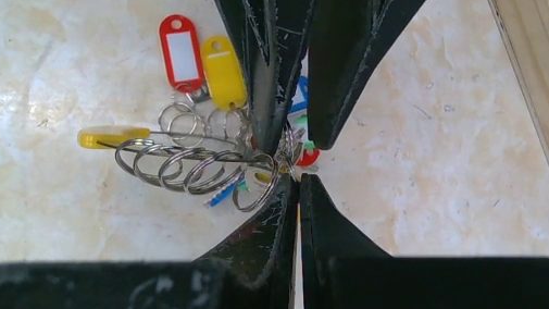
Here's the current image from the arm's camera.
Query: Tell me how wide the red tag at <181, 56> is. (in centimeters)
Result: 2.2 centimeters
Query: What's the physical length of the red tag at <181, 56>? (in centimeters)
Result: 4.8 centimeters
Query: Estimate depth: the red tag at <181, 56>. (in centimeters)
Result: 26.4 centimeters
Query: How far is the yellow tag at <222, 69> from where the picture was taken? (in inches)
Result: 10.4 inches
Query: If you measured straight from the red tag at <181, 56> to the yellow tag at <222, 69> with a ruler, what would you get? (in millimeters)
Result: 27 millimeters
